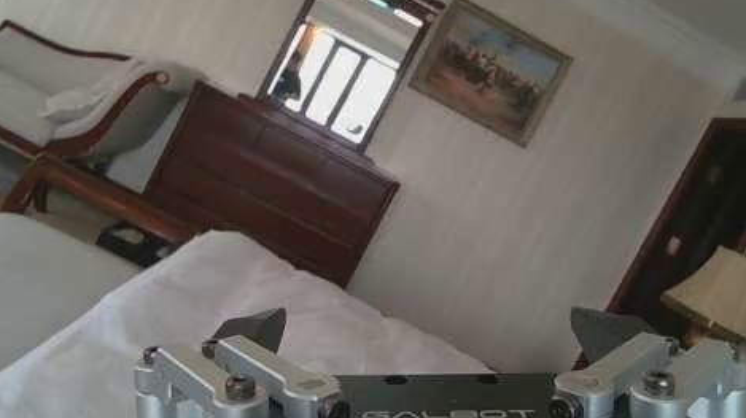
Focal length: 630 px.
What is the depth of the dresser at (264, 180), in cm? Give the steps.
Real size ≈ 115.2 cm
Endpoints: (172, 135), (371, 234)
Apparent size = √((371 - 172)² + (234 - 135)²) = 222 px
Depth = focal length · real size / apparent size = 630 · 115.2 / 222 = 326.9 cm
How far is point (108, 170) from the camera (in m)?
3.499
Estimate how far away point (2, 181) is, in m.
2.936
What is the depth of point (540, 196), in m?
3.839
